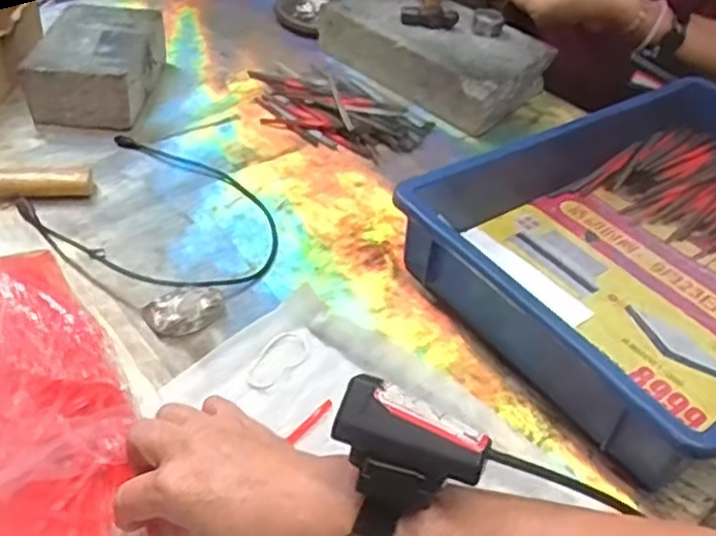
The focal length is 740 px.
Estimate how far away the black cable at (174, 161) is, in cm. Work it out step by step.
Endpoints: (21, 197), (257, 281)
Real span ≈ 21.0 cm
Span in pixels = √((257 - 21)² + (281 - 197)²) = 251 px
Distance = focal length · real span / span in pixels = 740 · 21.0 / 251 = 61.9 cm
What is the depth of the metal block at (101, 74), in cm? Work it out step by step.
Endpoints: (18, 67), (163, 67)
Real span ≈ 14.8 cm
Span in pixels = 163 - 18 = 145 px
Distance = focal length · real span / span in pixels = 740 · 14.8 / 145 = 75.5 cm
